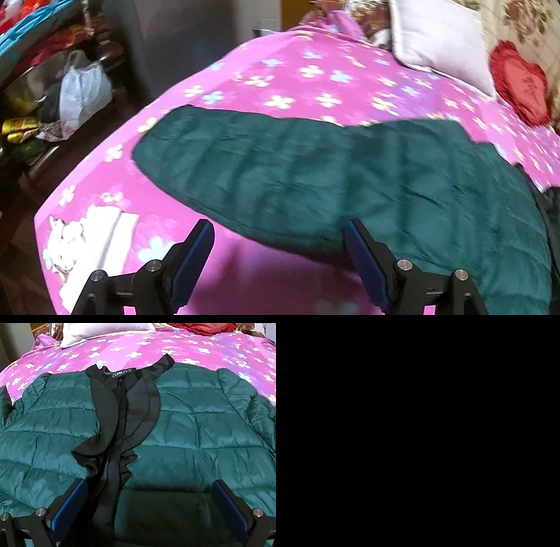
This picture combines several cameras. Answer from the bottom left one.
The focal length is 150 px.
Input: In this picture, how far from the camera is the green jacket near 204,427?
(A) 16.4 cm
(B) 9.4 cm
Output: A
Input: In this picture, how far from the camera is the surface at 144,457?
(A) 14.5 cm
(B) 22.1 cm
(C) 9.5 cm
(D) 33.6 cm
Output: A
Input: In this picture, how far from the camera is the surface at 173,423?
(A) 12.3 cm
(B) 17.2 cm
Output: B
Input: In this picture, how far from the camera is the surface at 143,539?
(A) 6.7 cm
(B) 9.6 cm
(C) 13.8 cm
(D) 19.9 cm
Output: B
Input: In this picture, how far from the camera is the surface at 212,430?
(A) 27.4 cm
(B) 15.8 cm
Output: B
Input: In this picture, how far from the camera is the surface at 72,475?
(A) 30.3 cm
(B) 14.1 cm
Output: B
